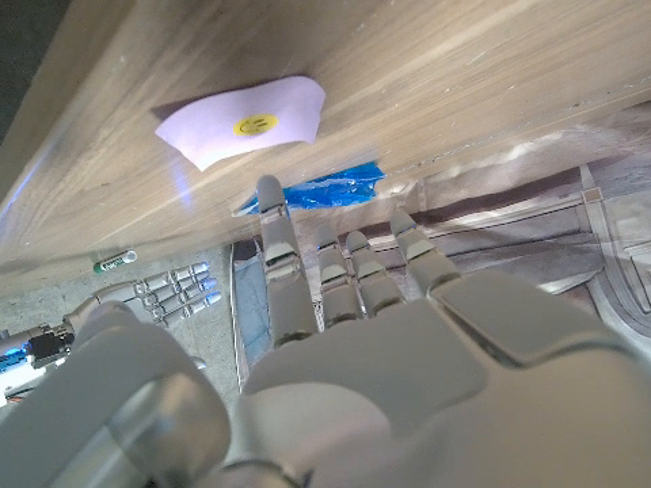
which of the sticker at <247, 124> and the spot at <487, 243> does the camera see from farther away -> the spot at <487, 243>
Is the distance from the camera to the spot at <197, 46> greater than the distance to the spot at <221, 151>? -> nope
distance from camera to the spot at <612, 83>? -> ~12.6 in
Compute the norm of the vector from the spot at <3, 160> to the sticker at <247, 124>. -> ~5.3 in
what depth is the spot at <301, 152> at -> ~9.7 in
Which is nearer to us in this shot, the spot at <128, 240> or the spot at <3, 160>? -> the spot at <3, 160>
